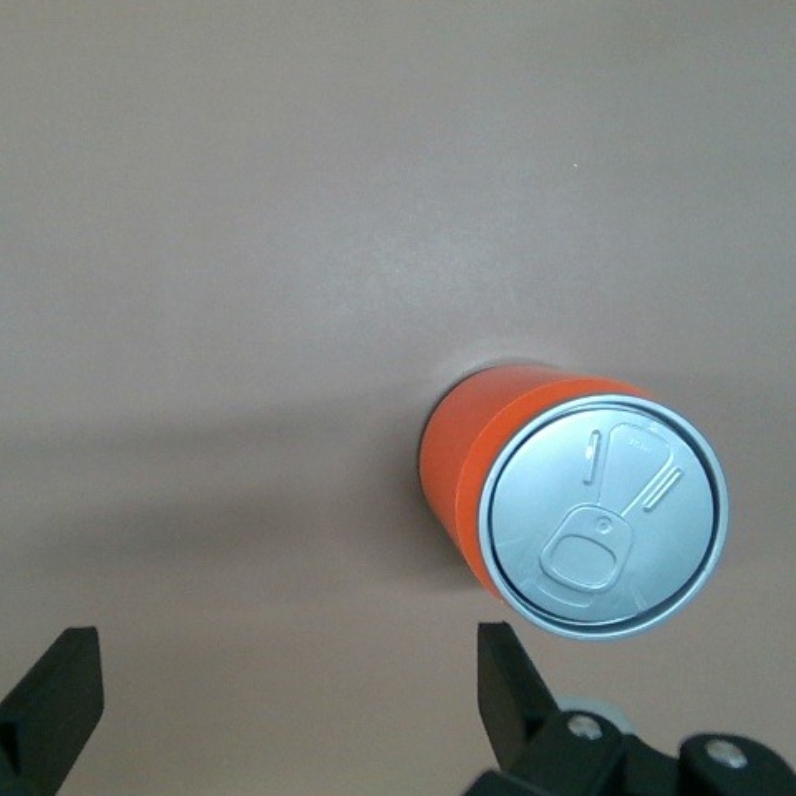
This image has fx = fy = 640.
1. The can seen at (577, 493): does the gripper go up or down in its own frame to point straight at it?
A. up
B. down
B. down
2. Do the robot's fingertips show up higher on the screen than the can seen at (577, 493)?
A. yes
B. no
B. no
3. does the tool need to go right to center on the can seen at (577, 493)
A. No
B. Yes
B. Yes
